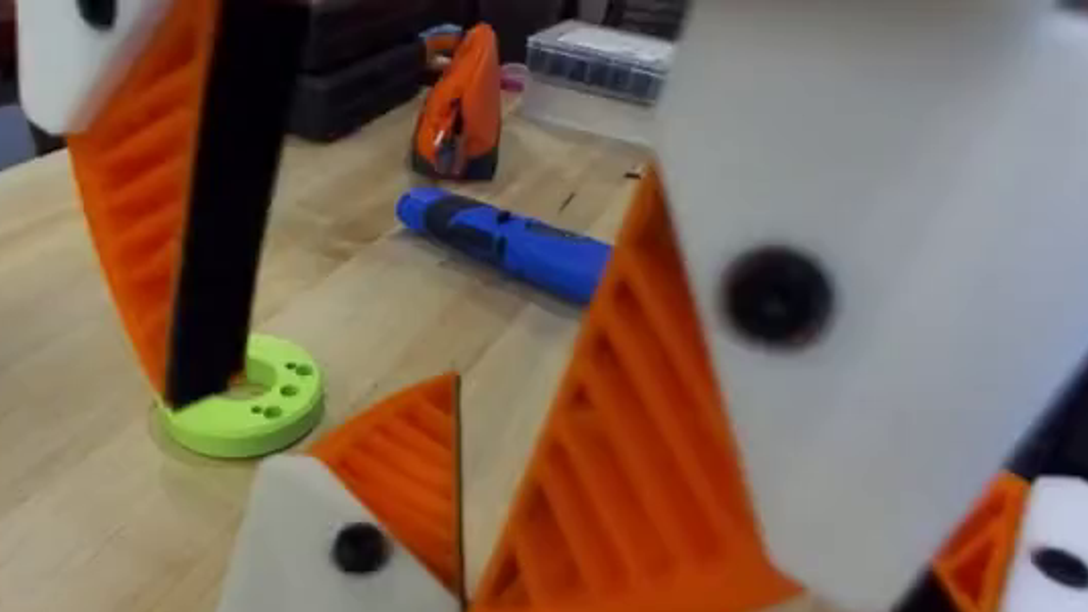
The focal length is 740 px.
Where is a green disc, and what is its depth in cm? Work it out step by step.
Position in the image: (248, 421)
Endpoints: (196, 451), (311, 357)
Size in pixels = sqrt((311 - 196)^2 + (451 - 357)^2) = 149 px
True size: about 8.2 cm
Depth = focal length * true size / size in pixels = 740 * 8.2 / 149 = 40.7 cm
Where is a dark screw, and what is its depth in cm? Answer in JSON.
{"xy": [362, 547], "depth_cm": 11.0}
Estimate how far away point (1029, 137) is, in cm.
6.5
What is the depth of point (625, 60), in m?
0.776
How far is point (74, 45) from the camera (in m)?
0.150
